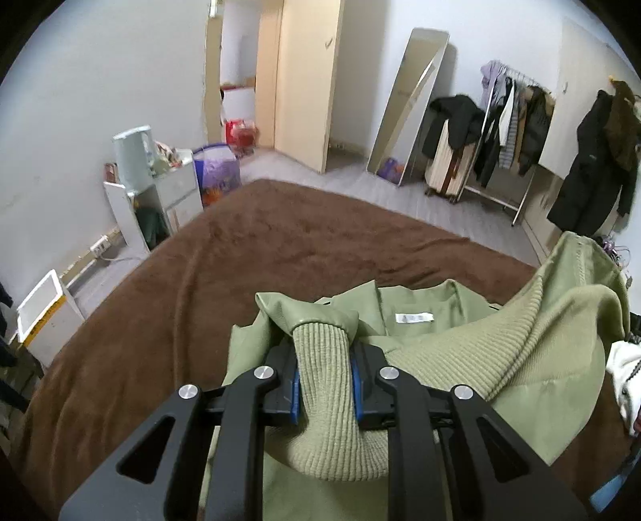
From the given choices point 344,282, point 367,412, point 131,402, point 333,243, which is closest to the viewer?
point 367,412

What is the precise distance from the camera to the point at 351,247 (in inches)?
17.42

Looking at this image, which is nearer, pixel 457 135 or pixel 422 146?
pixel 457 135

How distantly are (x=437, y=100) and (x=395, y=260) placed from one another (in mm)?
1752

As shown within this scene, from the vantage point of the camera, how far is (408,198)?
1.636 metres

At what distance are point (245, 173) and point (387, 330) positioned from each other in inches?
68.42

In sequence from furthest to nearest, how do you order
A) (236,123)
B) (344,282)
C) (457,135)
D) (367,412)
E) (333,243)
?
(236,123)
(457,135)
(333,243)
(344,282)
(367,412)

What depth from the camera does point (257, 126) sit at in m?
2.101

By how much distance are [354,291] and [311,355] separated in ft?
0.796

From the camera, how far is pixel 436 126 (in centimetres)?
146.9

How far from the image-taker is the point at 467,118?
48.53 inches

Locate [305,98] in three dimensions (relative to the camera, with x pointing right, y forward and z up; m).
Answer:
(-0.126, 1.554, 1.266)

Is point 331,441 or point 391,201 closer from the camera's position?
point 331,441

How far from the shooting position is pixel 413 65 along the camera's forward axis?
137.1 centimetres

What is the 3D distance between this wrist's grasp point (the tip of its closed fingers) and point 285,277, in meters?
0.252

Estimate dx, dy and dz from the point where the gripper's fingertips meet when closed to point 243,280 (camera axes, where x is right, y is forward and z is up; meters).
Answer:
(-0.119, 0.229, 0.014)

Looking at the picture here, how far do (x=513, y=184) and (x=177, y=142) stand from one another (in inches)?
100.65

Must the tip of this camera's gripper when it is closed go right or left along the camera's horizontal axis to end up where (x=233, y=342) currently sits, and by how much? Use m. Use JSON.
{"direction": "left", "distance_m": 0.107}

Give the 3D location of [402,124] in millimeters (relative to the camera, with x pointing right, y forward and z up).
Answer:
(654, 1688, 1154)

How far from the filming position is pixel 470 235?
4.549 ft

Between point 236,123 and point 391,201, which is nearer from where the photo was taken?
point 391,201

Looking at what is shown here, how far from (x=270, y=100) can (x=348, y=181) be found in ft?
3.747

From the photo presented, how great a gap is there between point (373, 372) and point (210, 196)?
1.395m

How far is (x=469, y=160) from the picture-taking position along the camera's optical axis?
1.437 meters

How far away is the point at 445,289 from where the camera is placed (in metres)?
0.380

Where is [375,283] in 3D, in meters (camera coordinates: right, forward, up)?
(0.075, 0.343, -0.025)

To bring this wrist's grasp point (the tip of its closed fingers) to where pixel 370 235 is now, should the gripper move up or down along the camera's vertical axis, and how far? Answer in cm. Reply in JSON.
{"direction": "up", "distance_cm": 9.5}
